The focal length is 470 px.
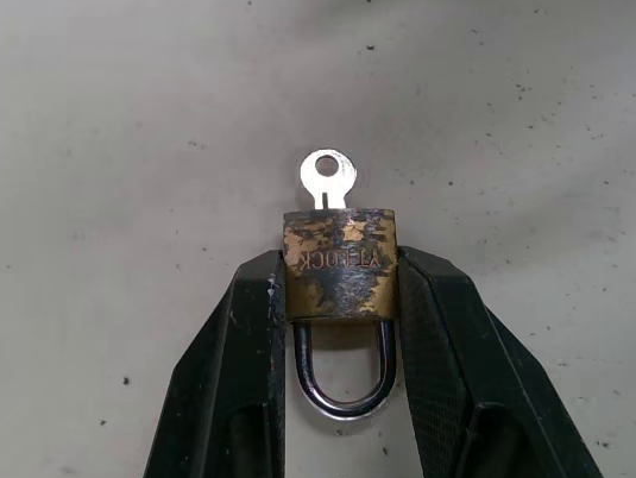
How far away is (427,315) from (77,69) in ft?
0.365

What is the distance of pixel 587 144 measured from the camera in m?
0.113

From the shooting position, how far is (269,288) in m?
0.077

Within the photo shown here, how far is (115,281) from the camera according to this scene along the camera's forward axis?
0.107m

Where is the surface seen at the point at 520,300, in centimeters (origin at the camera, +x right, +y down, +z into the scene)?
(4.4, 1.3, 10.5)

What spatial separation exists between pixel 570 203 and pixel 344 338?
6.1cm

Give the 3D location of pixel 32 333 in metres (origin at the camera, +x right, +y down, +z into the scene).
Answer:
(-0.066, 0.022, 0.104)

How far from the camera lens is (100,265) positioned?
4.26 inches

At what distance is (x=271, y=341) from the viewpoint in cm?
6.9

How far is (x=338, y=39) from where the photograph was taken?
4.80 inches

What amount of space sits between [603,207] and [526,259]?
0.073 ft

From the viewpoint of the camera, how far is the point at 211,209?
0.113 m

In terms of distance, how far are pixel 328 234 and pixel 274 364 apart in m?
0.033

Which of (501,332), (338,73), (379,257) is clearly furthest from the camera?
(338,73)

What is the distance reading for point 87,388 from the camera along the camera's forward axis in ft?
0.331

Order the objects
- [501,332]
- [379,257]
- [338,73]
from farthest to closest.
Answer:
1. [338,73]
2. [379,257]
3. [501,332]

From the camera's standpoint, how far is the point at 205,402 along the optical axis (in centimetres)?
6.2

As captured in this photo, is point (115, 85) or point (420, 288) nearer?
point (420, 288)

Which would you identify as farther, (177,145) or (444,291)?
(177,145)

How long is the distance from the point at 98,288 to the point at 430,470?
8.0 cm

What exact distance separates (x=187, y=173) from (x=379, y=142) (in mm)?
48

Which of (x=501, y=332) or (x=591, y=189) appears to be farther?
(x=591, y=189)

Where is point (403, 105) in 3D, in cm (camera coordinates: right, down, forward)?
(2.1, -3.4, 11.7)
